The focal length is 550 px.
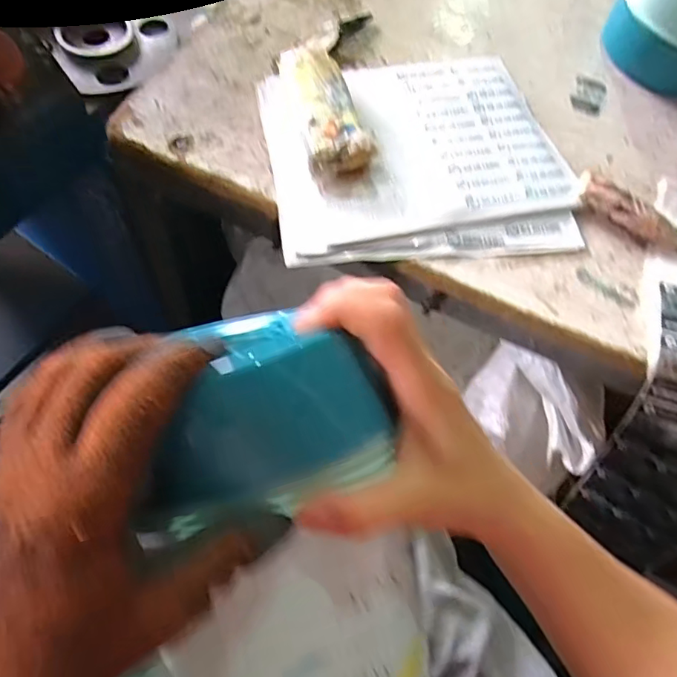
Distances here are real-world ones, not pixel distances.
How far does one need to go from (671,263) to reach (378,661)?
41.1 cm

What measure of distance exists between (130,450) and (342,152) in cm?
34.0

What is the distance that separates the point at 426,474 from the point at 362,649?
84mm

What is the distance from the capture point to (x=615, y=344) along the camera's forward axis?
1.409 ft

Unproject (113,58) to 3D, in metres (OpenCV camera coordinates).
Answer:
(-0.225, -0.280, 0.548)

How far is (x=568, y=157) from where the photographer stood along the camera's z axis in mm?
532

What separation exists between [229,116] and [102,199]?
0.811 ft

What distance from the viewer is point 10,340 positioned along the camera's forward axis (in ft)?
3.11

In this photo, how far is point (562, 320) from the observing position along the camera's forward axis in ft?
1.43

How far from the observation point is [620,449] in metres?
0.47

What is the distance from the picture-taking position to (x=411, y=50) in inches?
22.79

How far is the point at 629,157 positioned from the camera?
1.785ft

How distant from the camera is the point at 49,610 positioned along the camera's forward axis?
150mm

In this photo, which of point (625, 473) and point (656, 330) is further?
point (625, 473)

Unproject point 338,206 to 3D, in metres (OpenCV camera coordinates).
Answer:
(0.000, -0.106, 0.443)

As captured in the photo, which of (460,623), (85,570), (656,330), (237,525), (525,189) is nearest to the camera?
(85,570)

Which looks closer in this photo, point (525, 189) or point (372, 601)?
point (372, 601)

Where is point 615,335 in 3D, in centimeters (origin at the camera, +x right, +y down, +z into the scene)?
(21.9, -0.3, 43.4)

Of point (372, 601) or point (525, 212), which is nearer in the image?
point (372, 601)

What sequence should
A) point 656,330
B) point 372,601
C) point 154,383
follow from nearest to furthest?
point 154,383
point 372,601
point 656,330

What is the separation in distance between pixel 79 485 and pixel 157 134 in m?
0.40

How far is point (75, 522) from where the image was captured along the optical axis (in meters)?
0.15

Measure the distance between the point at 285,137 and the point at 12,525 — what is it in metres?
0.39
